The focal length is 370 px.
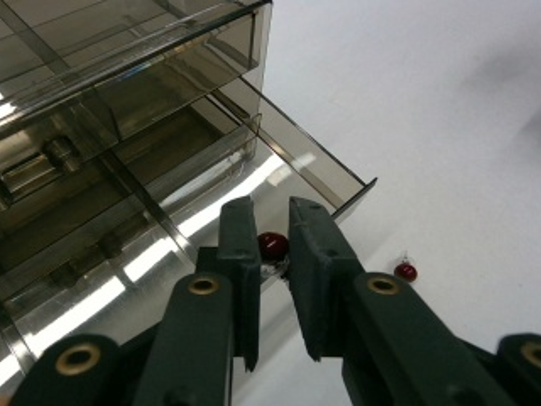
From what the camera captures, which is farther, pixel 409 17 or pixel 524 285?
pixel 409 17

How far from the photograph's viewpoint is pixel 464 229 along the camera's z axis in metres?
0.230

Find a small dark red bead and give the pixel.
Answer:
[271,247]

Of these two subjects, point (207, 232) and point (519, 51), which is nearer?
point (207, 232)

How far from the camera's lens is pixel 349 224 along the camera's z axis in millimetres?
222

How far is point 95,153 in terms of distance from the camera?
0.138 meters

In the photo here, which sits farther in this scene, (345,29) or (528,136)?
(345,29)

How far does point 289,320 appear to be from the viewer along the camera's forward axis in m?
0.185

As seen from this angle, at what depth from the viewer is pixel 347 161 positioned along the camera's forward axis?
250 mm

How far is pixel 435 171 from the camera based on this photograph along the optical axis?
25.3 centimetres

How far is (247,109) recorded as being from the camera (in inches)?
7.58

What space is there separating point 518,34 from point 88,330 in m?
0.433

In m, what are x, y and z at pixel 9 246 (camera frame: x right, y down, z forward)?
(-0.140, 0.023, 0.185)

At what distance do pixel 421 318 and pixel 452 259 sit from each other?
0.570 feet

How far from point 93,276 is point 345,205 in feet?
0.431

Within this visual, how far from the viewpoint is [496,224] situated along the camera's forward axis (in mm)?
235

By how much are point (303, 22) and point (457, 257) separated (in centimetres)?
24.2

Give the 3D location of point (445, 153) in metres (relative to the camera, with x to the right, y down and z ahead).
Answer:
(0.120, -0.035, 0.264)
